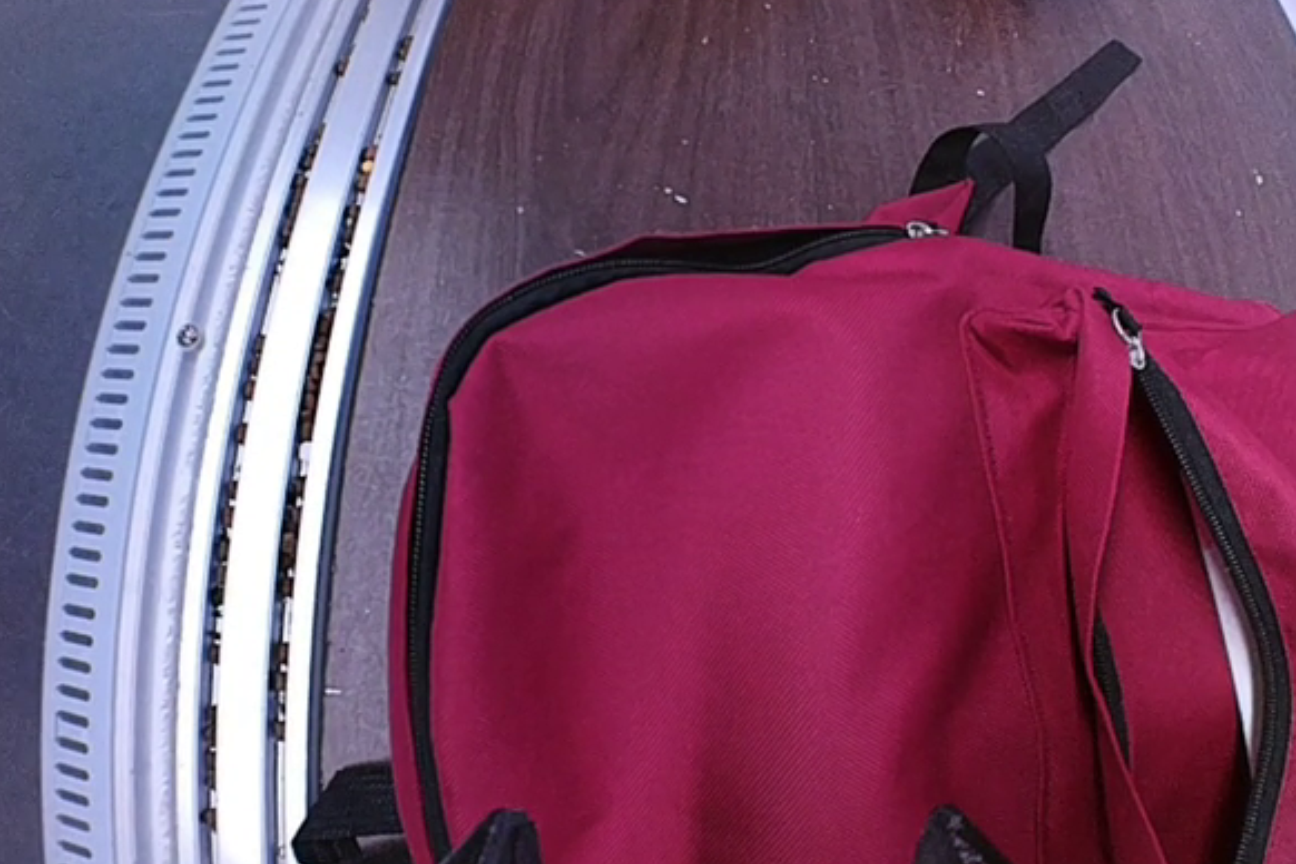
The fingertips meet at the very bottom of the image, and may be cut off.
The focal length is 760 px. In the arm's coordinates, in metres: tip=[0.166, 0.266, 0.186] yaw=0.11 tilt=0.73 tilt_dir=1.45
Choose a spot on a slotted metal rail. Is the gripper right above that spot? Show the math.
Slotted metal rail: at (234, 470)
Going straight down, the gripper lands at: (653, 768)
Gap right in the picture: about -0.159 m
Gap up in the picture: about 0.093 m
Picture right, in the arm's axes = (cos(yaw), sin(yaw)) = (cos(0.11), sin(0.11)) = (0.994, 0.110)
Picture up, in the arm's axes = (-sin(yaw), cos(yaw)) = (-0.110, 0.994)
Move = gap right * picture right + gap up * picture up = -0.159 * (0.994, 0.110) + 0.093 * (-0.110, 0.994) = (-0.168, 0.075) m
New position = tip + move = (0.166, 0.266) + (-0.168, 0.075) = (-0.002, 0.341) m
Length of the move = sqrt((-0.168)^2 + 0.075^2) = 0.184 m
Lined up (within 0.02 m)? 0.184 >= 0.02, so no
